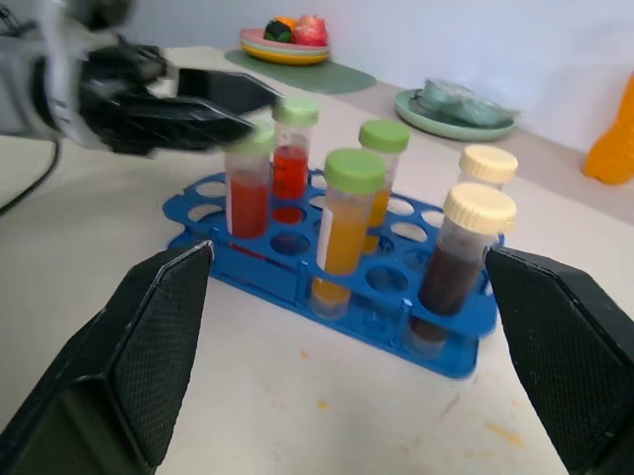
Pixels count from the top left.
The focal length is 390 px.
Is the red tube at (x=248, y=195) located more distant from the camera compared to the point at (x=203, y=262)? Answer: Yep
